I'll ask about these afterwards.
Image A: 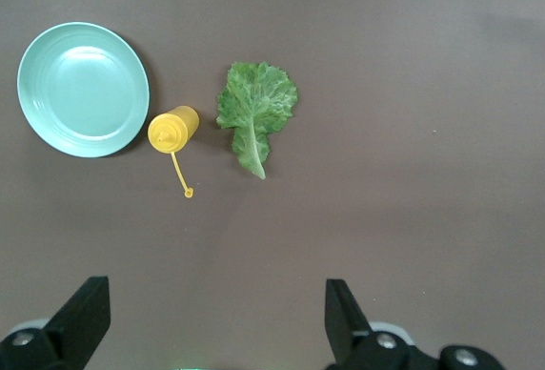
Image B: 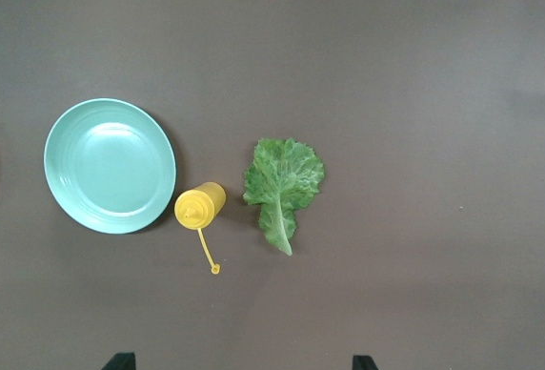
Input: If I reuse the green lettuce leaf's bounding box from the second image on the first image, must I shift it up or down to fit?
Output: Up
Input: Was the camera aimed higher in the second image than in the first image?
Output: Yes
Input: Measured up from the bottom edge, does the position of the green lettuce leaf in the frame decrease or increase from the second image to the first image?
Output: Increase
